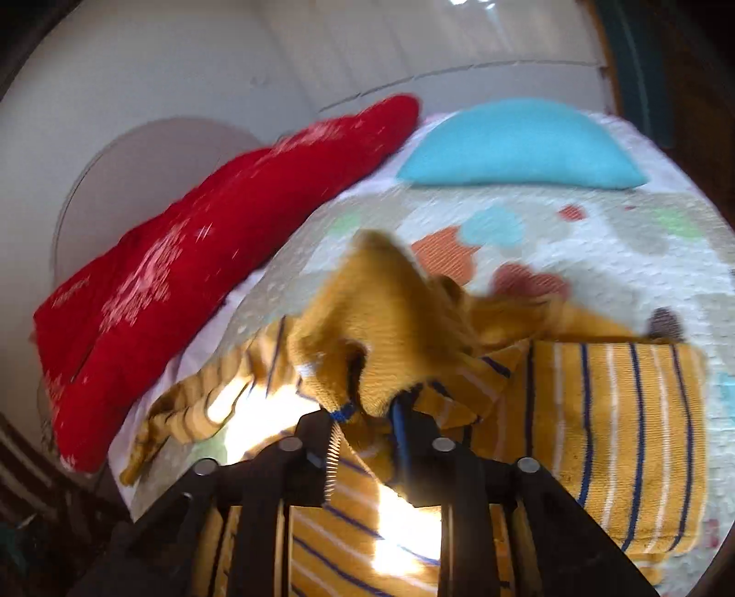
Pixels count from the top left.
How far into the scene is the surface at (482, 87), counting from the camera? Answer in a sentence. Along the camera's viewing axis, the surface at (482, 87) is 120.1 cm out.
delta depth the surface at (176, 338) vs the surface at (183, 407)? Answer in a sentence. Relative to the camera, the surface at (176, 338) is deeper than the surface at (183, 407) by 9.2 cm.
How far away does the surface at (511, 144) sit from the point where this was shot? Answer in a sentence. The surface at (511, 144) lies at roughly 31.9 cm from the camera.
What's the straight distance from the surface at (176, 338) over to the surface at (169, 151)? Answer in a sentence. The actual distance between the surface at (176, 338) and the surface at (169, 151) is close to 123.8 cm.
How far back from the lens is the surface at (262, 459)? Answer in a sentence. The z-distance from the camera to the surface at (262, 459) is 6.9 cm.
